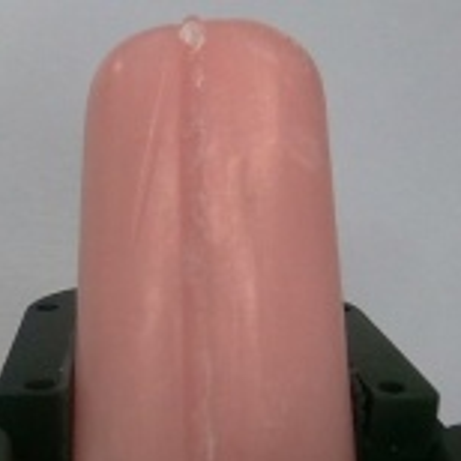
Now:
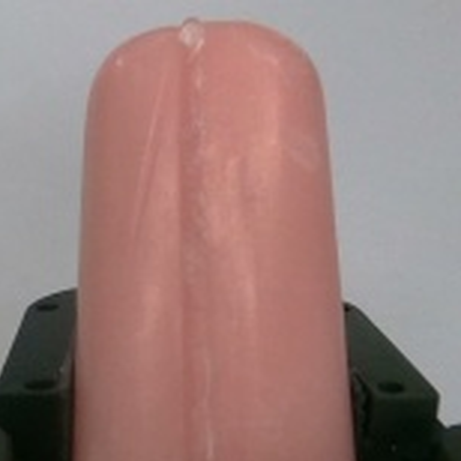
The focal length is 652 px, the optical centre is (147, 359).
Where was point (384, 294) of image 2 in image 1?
hidden
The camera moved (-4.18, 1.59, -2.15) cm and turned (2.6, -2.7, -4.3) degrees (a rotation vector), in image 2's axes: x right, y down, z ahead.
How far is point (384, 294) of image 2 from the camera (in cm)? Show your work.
Same point in image 1: hidden, so can't triangulate
Depth by eye ~ 19.3 cm
